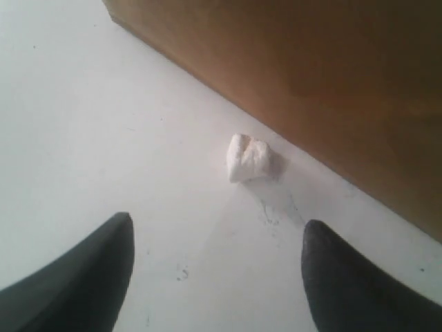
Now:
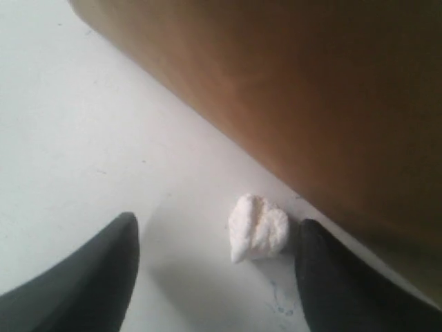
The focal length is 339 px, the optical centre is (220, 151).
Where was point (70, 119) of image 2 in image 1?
[105, 92]
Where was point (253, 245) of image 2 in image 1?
[242, 162]
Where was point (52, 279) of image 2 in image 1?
on the gripper
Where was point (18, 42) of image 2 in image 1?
[65, 40]
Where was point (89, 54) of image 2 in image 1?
[117, 45]
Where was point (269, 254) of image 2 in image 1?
[255, 171]
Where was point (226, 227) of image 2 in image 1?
[224, 162]
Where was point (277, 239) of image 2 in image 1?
[260, 158]
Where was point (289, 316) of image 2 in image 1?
[276, 225]
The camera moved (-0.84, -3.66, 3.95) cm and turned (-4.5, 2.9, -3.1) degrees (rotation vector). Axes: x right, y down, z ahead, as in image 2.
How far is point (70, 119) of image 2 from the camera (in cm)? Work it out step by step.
Match in image 1: (105, 92)
Lens distortion: small
With the camera's turn undone = (105, 92) rotated by (4.5, -2.9, 3.1) degrees = (87, 56)
Shift in y = 56 - 119 = -63 px
Pixels from centre = 56 - 151 = -95 px
Depth = (focal length · move down - pixels from centre · move ahead) / shift = (339 · (-3.66) - (-95) · 3.95) / (-63) = (-1240.74 - (-375.25)) / (-63) = -865.49 / (-63) = 13.7 cm
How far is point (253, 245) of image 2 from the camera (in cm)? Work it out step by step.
Match in image 1: (242, 162)
Lens distortion: small
With the camera's turn undone = (242, 162) rotated by (4.5, -2.9, 3.1) degrees = (225, 136)
Shift in y = 136 - 245 = -109 px
Pixels from centre = 136 - 151 = -15 px
Depth = (focal length · move down - pixels from centre · move ahead) / shift = (339 · (-3.66) - (-15) · 3.95) / (-109) = (-1240.74 - (-59.25)) / (-109) = -1181.49 / (-109) = 10.8 cm
